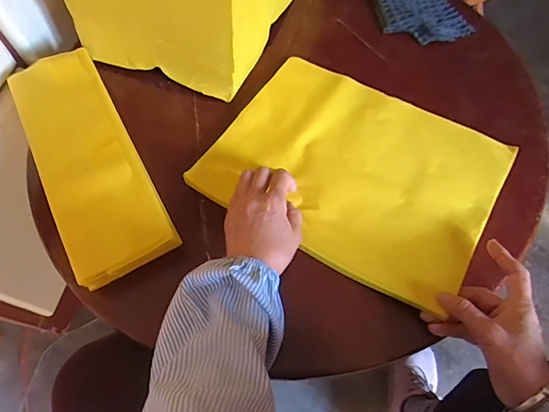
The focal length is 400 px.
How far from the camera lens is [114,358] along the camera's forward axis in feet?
1.463

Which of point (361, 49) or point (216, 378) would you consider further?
point (361, 49)

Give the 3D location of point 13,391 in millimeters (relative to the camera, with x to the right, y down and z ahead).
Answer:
(-580, 413, 893)

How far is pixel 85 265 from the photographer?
1.493ft

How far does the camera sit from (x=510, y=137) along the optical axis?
0.555 metres

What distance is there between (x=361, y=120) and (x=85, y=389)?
476 millimetres

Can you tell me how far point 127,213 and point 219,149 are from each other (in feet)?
0.483

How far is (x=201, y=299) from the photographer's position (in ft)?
1.277

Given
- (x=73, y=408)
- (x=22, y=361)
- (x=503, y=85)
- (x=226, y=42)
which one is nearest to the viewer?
(x=73, y=408)

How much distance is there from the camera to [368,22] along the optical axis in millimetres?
676

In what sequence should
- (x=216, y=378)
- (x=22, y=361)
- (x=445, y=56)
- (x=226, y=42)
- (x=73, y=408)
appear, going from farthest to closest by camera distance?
(x=22, y=361), (x=445, y=56), (x=226, y=42), (x=73, y=408), (x=216, y=378)

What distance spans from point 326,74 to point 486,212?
0.302 m

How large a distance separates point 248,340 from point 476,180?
370mm

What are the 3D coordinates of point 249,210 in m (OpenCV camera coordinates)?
(-0.028, 0.005, 0.442)

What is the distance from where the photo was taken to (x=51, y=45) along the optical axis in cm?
69.7

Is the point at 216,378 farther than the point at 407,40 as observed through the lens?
No

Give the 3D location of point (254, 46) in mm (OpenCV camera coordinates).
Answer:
(-29, -237, 598)

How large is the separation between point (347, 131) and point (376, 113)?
51 mm

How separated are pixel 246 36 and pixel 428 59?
291mm

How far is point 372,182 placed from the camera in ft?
1.754

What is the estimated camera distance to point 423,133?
1.802 ft

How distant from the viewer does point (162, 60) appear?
58.5cm

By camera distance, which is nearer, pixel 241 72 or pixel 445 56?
pixel 241 72
